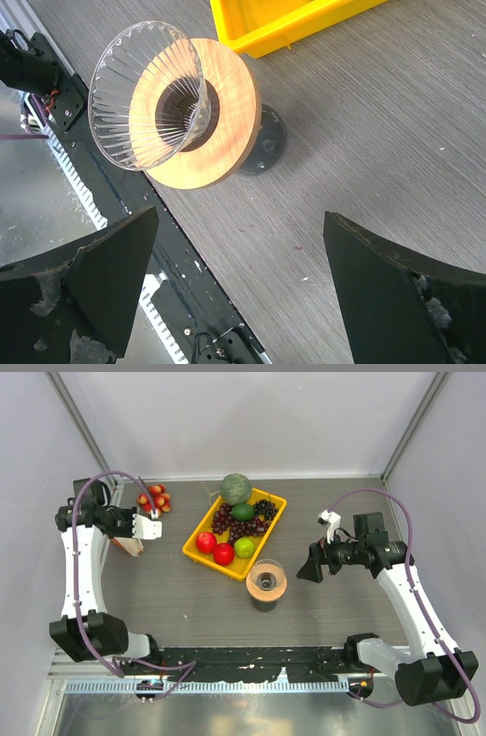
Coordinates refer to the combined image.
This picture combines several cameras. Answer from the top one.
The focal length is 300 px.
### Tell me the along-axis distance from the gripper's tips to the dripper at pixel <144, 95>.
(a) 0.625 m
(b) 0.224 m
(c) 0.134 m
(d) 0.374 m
(c)

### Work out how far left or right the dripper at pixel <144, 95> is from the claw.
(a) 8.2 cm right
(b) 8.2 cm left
(b)

